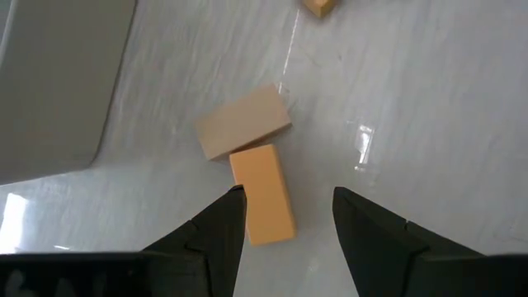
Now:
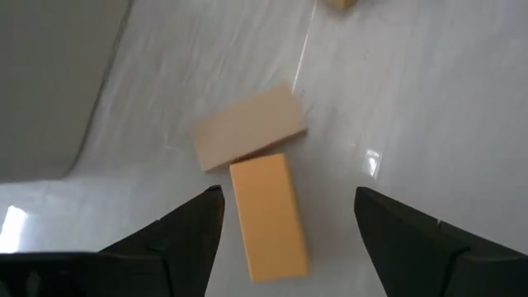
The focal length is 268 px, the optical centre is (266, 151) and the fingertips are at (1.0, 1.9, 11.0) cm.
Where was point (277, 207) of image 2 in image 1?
[269, 188]
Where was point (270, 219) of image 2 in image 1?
[264, 197]
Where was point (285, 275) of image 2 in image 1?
[277, 240]
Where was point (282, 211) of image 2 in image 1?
[273, 191]
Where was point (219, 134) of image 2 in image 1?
[219, 129]
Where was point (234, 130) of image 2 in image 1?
[232, 126]
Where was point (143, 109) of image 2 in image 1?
[152, 107]
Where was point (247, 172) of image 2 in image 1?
[243, 160]
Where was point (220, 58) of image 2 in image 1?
[216, 60]
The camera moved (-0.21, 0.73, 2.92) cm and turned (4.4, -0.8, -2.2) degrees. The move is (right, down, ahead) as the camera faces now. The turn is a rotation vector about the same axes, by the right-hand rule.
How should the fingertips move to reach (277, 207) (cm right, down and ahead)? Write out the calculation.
In image 1: (269, 188)
Lens distortion: small
Corrected for the turn = (269, 188) rotated by (-4.4, 0.8, 2.2) degrees = (271, 209)
Shift in x = 271 - 277 = -6 px, too small to triangulate
Estimated depth ~ 13.5 cm
Right of the camera = (x - centre x) * depth / focal length = (277 - 266) * 13.5 / 268 = 0.6 cm
Down from the camera = (y - centre y) * depth / focal length = (207 - 151) * 13.5 / 268 = 2.8 cm
From the fingertips = (right, down, depth) - fingertips = (0.6, 2.8, 13.5) - (1.0, 1.9, 11.0) = (-0.4, 0.9, 2.5) cm
If I closed now, would that point be between the fingertips? no
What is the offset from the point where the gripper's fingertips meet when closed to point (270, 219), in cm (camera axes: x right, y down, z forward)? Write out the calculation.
In image 1: (264, 197)
Lens distortion: small
Corrected for the turn = (264, 197) rotated by (-4.4, 0.8, 2.2) degrees = (266, 218)
Shift in x = 266 - 270 = -4 px, too small to triangulate
Estimated depth ~ 13.5 cm
Right of the camera = (x - centre x) * depth / focal length = (270 - 266) * 13.5 / 268 = 0.2 cm
Down from the camera = (y - centre y) * depth / focal length = (219 - 151) * 13.5 / 268 = 3.4 cm
From the fingertips = (right, down, depth) - fingertips = (0.2, 3.4, 13.5) - (1.0, 1.9, 11.0) = (-0.8, 1.5, 2.5) cm
If I closed now, would that point be between the fingertips? no
